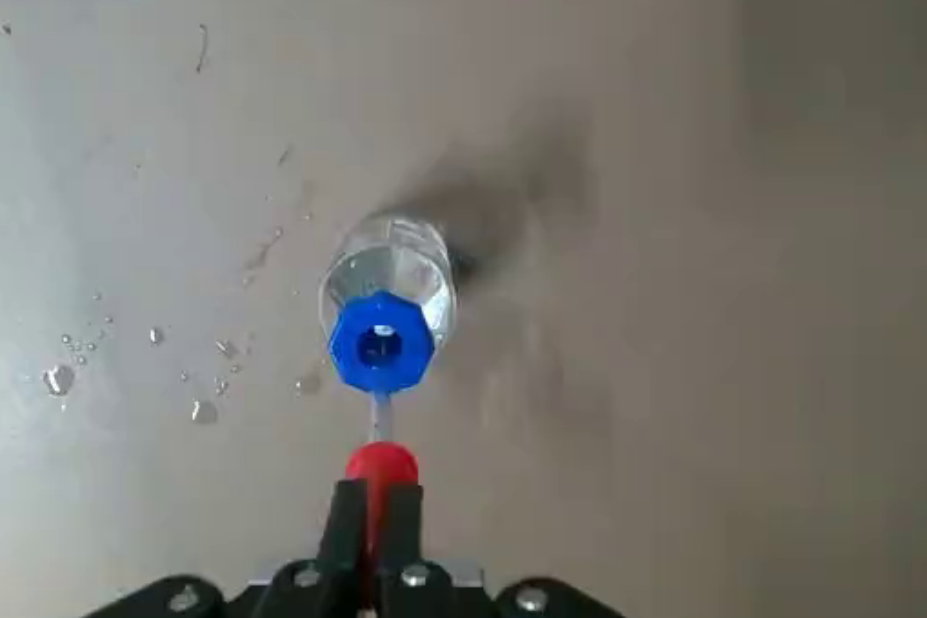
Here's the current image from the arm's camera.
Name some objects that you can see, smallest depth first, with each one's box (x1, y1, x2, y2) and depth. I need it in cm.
blue plastic cap: [329, 291, 434, 394], 24.6 cm
clear plastic bottle: [320, 213, 456, 351], 28.3 cm

